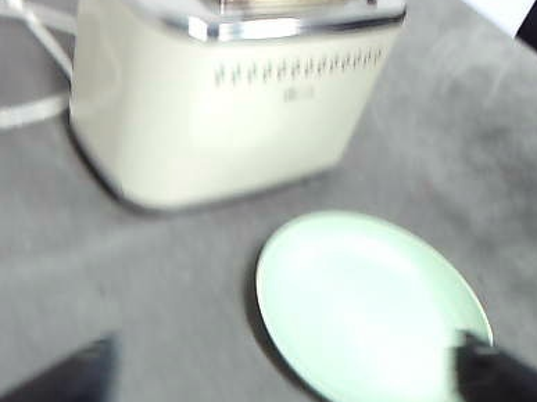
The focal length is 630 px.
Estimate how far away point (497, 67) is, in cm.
94.8
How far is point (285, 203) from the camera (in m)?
0.59
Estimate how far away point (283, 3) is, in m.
0.45
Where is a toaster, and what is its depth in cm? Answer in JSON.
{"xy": [211, 96], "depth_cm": 44.4}
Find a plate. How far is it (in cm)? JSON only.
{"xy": [365, 308], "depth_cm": 52.2}
